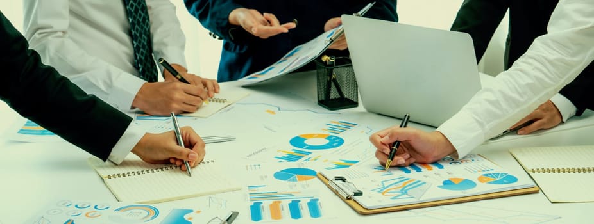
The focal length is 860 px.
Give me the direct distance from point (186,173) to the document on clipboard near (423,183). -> Around 0.4 m.
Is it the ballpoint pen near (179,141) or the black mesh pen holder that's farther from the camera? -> The black mesh pen holder.
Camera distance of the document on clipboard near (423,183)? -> Around 1.2 m.
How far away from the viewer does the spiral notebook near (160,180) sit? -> Around 1.3 m.
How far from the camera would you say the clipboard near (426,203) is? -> Around 1.2 m.
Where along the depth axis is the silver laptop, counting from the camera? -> Around 1.5 m.
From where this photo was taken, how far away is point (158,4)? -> Around 1.9 m.
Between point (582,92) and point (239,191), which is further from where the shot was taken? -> Point (582,92).
